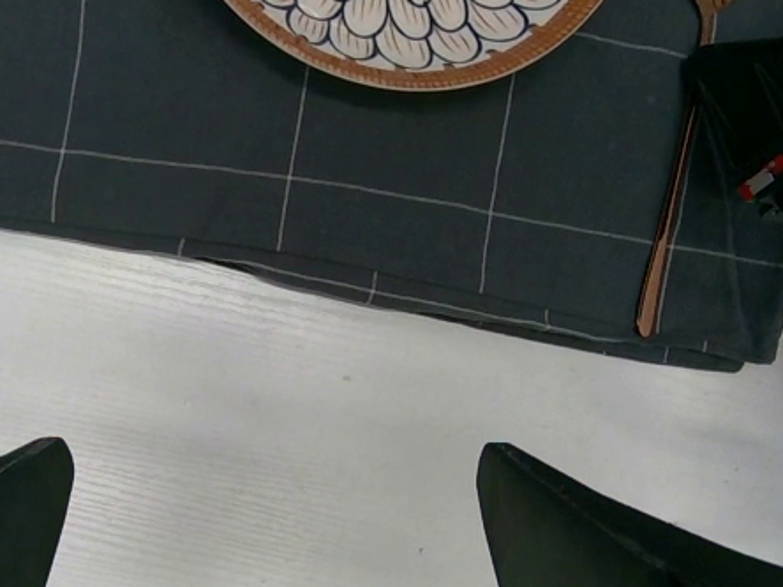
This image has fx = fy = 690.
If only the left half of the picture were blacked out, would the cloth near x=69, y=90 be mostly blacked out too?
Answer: yes
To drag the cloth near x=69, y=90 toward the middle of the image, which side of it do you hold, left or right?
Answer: right
